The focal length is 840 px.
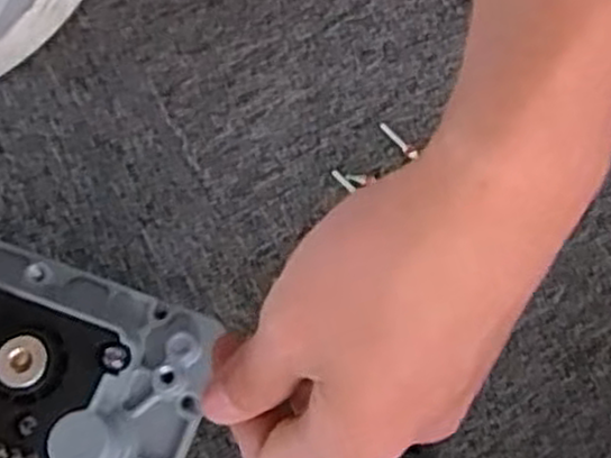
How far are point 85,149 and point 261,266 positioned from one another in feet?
0.337

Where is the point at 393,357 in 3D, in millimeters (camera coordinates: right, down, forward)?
(23, 33, 216)

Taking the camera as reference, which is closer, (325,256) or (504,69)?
(504,69)

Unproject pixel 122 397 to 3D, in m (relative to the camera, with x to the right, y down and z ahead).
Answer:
(-0.067, 0.063, 0.332)

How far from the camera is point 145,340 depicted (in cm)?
33.8

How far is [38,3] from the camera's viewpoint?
16.17 inches

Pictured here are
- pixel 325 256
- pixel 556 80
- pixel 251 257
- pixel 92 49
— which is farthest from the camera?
pixel 92 49

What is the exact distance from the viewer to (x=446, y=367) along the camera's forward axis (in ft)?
0.729

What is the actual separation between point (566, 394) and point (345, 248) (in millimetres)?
183

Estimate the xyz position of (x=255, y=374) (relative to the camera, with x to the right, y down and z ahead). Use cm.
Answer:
(-1.4, 4.2, 25.0)

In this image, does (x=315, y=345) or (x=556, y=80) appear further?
(x=315, y=345)

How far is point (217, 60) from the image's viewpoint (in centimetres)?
41.6

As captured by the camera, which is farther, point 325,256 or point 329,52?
point 329,52

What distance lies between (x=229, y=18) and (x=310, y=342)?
24.3cm

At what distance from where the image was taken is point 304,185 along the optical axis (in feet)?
1.286

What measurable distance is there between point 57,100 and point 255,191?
0.108 meters

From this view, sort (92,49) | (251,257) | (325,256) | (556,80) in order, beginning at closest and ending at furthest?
(556,80), (325,256), (251,257), (92,49)

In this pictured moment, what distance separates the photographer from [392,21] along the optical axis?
41.1 cm

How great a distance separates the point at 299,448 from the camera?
0.821 ft

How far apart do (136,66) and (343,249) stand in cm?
23.9

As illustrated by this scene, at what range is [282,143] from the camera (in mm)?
399

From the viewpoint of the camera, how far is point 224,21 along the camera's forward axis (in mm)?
422

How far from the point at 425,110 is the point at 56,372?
0.643 feet
